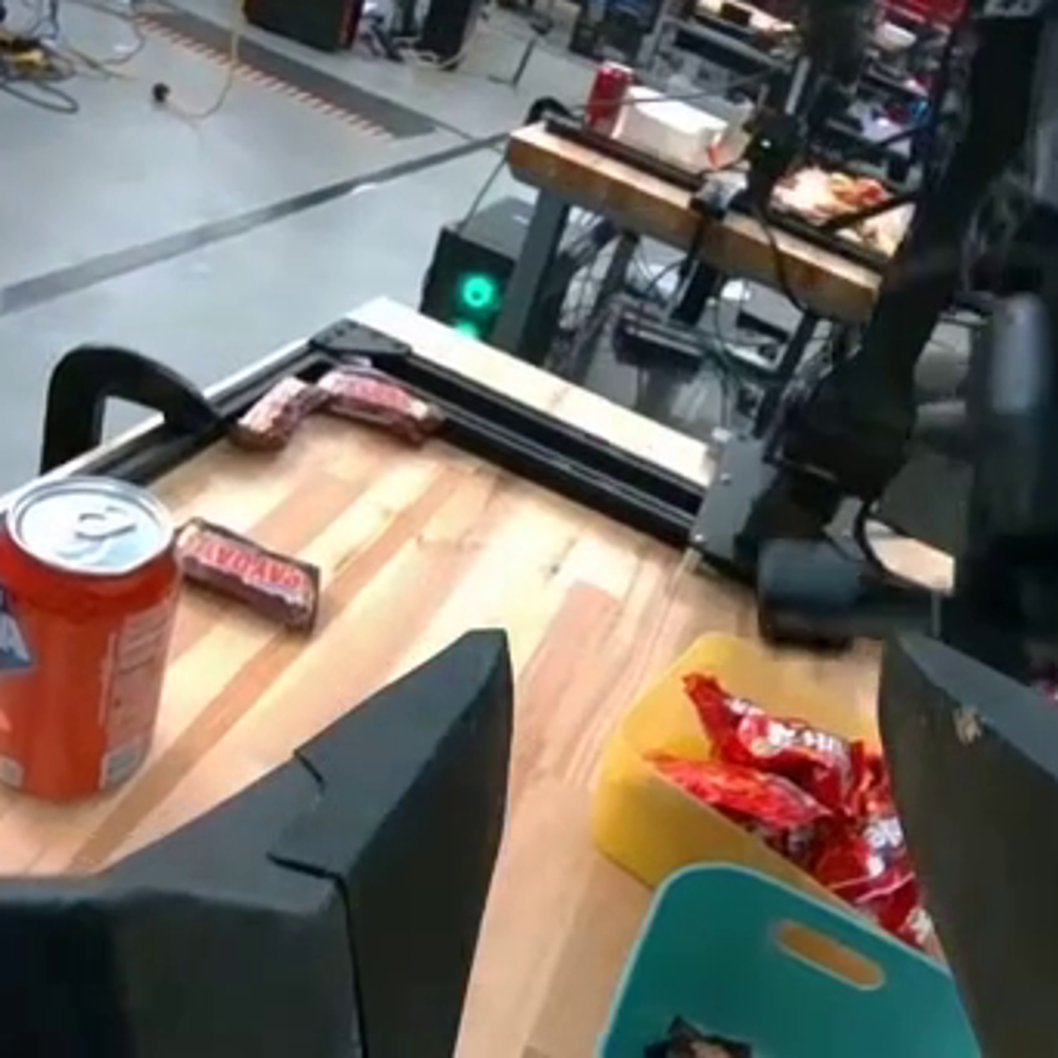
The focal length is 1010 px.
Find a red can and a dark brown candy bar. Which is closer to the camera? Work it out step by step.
Red can: pixel (85, 589), depth ~ 34.6 cm
Dark brown candy bar: pixel (289, 403), depth ~ 67.5 cm
Comparison: 34.6 < 67.5
Closer to the camera: red can
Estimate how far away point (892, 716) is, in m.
0.101
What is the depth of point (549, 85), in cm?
574.4
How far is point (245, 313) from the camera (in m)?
2.717
